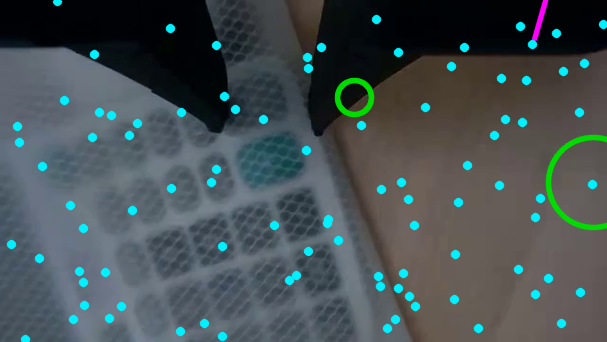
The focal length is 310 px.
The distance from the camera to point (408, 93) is 110 mm.
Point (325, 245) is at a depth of 117 mm.
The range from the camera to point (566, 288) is 100 mm.
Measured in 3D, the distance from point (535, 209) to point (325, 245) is 71 mm.
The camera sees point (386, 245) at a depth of 121 mm.
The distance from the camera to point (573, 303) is 100 mm.
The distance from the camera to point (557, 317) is 102 mm.
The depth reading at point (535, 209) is 100 mm.
